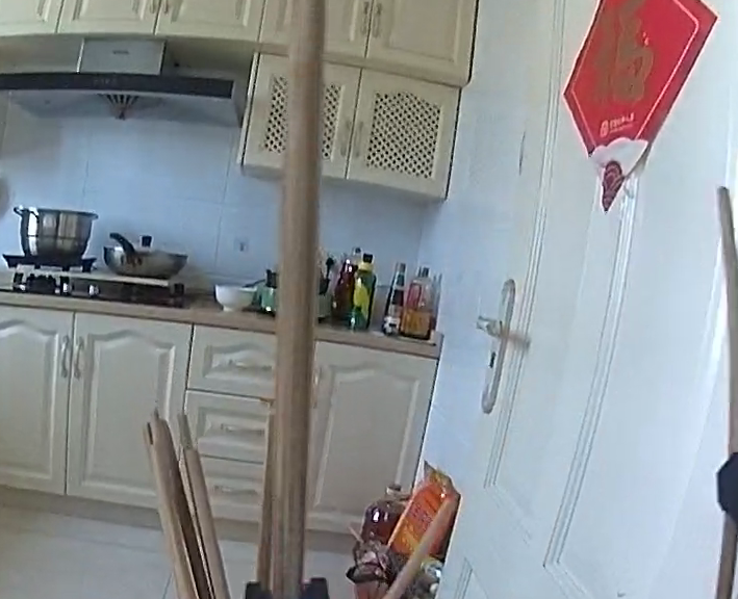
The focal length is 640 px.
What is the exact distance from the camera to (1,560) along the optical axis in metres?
1.60

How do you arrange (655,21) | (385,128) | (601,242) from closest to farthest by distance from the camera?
1. (655,21)
2. (601,242)
3. (385,128)

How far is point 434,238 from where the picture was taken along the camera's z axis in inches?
97.41

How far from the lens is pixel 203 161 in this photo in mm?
2465

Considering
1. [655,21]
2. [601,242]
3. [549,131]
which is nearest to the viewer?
[655,21]

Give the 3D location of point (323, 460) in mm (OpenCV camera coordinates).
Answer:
(-152, 542, 2118)

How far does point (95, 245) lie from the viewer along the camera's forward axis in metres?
2.41

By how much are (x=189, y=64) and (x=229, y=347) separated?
1155 mm

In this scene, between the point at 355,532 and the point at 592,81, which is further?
the point at 355,532

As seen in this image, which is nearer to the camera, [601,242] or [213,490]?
[601,242]

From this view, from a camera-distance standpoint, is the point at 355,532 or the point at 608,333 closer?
the point at 608,333

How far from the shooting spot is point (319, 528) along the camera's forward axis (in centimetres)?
213.4

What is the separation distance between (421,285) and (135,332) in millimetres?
983

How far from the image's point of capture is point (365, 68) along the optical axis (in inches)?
89.83

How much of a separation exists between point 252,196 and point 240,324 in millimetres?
674

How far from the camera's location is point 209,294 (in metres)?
2.39

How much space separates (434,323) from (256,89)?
1057mm

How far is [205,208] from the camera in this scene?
248.4 centimetres

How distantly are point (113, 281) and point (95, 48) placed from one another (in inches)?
35.19

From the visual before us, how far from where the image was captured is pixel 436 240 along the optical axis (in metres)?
2.43

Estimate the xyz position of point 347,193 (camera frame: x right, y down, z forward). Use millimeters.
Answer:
(-78, -418, 2513)

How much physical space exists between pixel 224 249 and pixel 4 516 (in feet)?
4.35

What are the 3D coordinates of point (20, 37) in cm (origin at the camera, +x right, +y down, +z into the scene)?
(-124.3, -107.0, 203.5)
